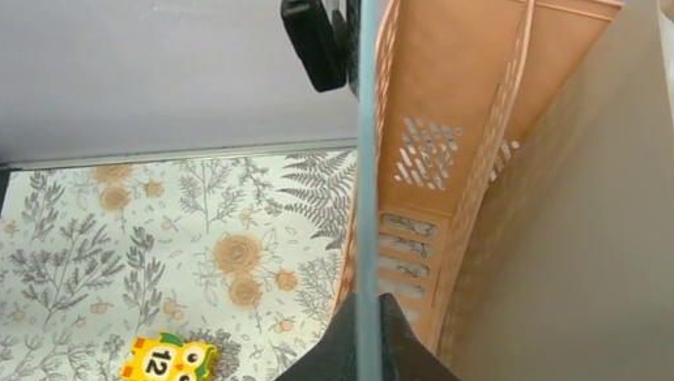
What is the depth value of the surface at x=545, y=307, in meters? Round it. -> 0.30
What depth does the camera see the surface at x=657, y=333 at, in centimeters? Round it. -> 20
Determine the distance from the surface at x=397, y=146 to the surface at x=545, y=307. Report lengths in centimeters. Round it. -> 23
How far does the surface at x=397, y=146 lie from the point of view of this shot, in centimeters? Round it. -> 49
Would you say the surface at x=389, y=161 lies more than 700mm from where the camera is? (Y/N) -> N.
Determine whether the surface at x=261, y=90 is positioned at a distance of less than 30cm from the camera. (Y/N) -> N.
